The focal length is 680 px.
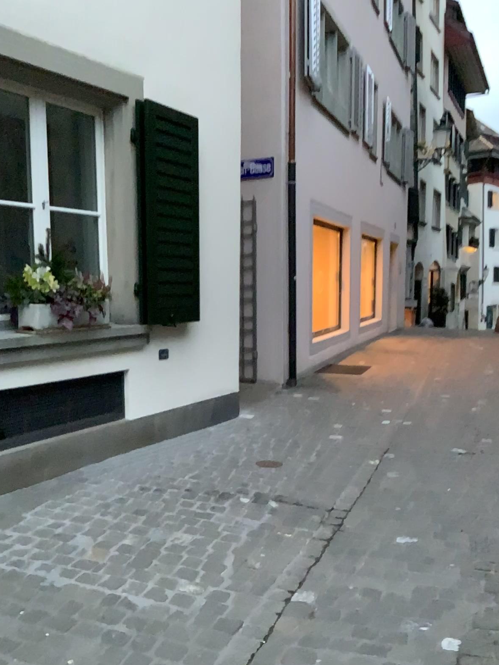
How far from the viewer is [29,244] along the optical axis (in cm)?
405

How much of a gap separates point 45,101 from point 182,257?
4.59 ft

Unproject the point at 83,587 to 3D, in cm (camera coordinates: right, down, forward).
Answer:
(-66, 102, 269)

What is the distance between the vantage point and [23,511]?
11.3 feet

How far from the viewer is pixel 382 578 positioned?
9.21 feet

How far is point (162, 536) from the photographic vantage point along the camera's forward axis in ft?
10.5

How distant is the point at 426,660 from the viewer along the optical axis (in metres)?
2.20

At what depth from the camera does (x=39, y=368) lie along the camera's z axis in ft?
13.1

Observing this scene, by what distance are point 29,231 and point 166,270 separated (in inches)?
43.1

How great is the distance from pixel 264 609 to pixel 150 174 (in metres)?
3.12

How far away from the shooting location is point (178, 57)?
496 cm

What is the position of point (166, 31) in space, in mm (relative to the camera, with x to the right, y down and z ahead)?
(-585, -2117, 4831)

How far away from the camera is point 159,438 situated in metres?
4.80

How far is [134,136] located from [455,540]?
325 centimetres

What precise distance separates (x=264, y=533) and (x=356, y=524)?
0.48 metres

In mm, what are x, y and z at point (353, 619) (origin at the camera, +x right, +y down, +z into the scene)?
(389, 1073, 2489)

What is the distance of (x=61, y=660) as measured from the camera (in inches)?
87.4
